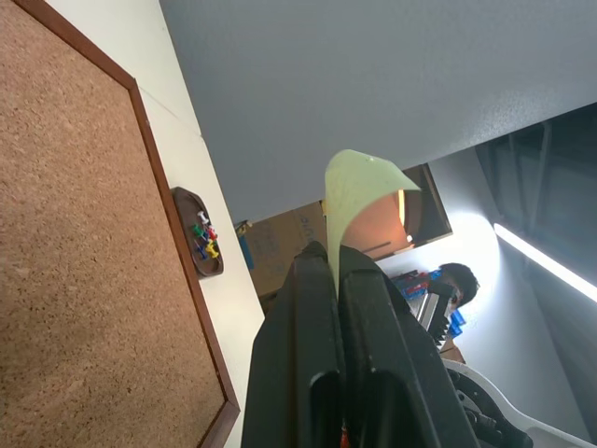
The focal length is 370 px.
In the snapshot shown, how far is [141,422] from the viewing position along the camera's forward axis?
0.574 feet

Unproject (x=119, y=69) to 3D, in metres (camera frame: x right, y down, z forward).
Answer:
(-0.141, -0.127, 0.287)

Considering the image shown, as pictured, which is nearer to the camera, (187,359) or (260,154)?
(187,359)

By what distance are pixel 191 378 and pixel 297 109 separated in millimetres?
636

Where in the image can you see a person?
(458, 281)

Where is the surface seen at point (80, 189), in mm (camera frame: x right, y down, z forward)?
(-113, -21, 189)

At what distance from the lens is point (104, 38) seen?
30.6 cm

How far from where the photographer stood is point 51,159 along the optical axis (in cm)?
17.5

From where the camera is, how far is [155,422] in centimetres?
18.6

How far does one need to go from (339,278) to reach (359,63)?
0.762 m

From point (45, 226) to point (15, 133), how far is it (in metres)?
0.043

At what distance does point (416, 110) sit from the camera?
0.803 metres

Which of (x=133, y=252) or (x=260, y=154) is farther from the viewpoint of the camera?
(x=260, y=154)

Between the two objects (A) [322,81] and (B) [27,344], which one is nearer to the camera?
(B) [27,344]

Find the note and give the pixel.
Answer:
(360, 197)

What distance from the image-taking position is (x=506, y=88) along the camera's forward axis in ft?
2.635

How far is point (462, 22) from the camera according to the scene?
2.373ft

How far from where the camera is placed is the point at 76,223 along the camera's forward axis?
0.177 m

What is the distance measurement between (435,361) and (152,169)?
282mm
